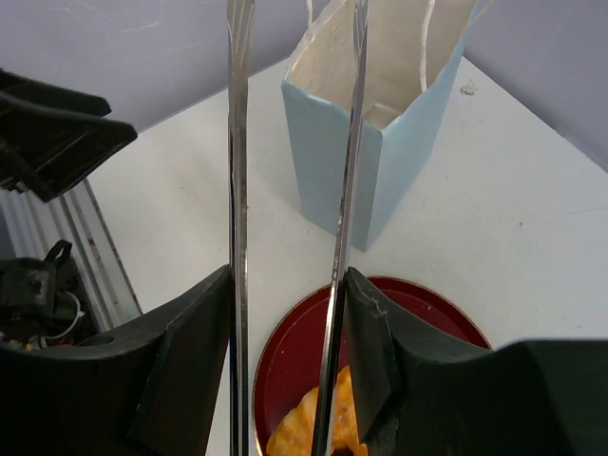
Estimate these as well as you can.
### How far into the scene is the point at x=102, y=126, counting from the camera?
Its depth is about 279 mm.

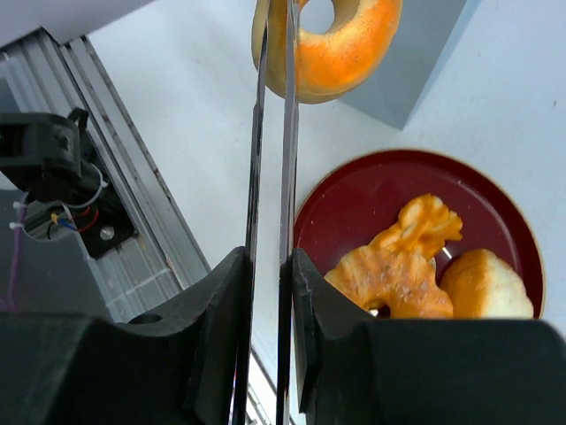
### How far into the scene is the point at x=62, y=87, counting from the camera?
Its depth is about 556 mm.

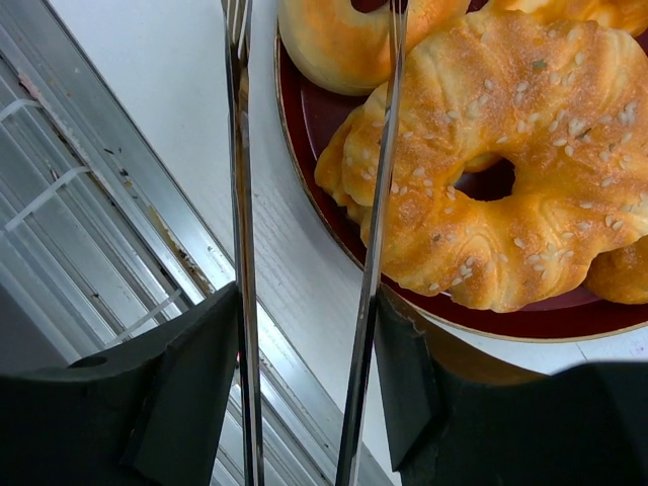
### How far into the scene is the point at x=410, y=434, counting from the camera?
Its depth is about 86 mm.

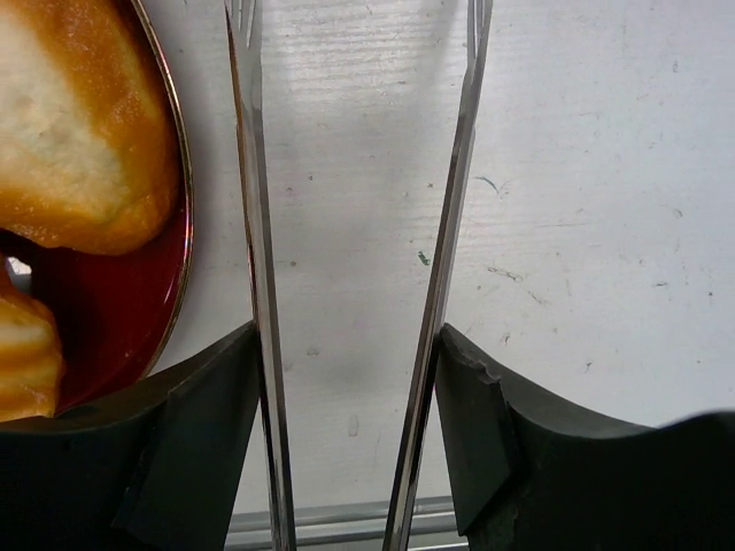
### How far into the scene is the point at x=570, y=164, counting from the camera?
Its depth is about 202 mm.

